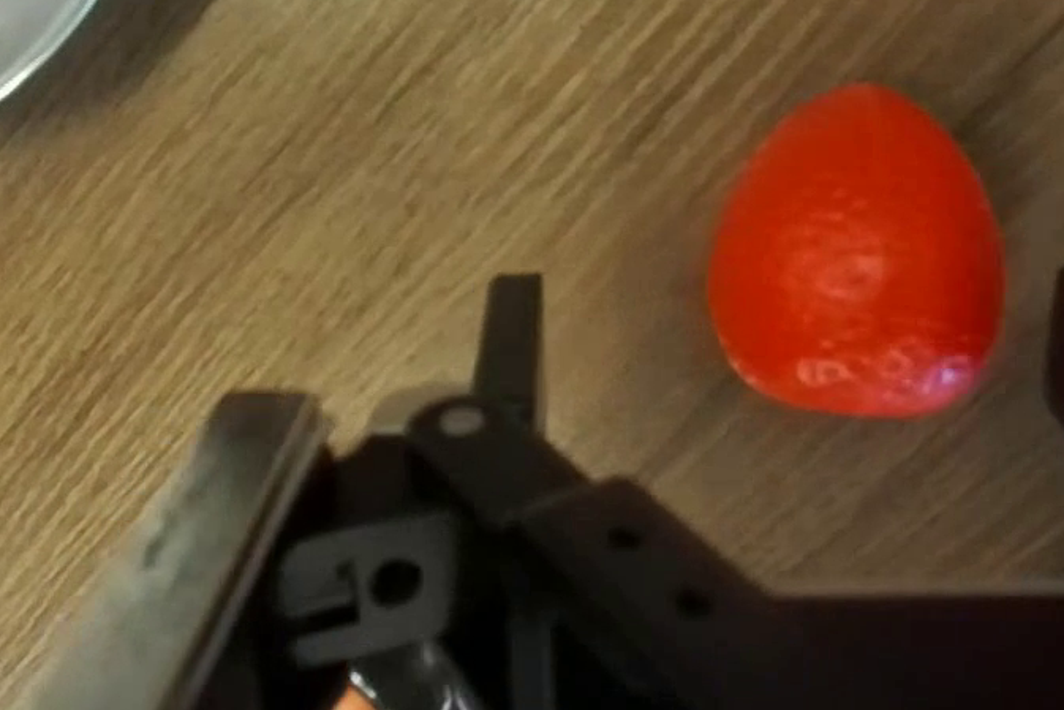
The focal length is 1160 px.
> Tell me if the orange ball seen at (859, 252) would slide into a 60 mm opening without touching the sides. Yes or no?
Yes
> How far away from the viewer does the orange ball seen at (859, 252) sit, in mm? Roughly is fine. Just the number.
158
